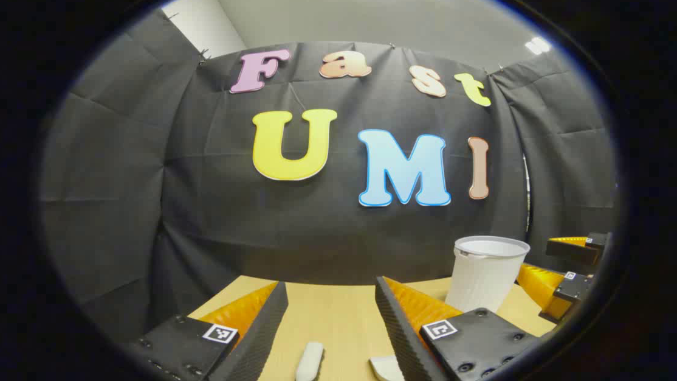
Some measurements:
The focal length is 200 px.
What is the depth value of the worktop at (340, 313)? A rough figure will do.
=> 0.49 metres
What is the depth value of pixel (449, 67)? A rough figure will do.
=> 0.73 metres
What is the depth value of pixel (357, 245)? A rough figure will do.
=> 0.67 metres
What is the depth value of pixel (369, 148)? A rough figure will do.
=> 0.67 metres
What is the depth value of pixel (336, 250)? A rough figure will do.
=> 0.66 metres
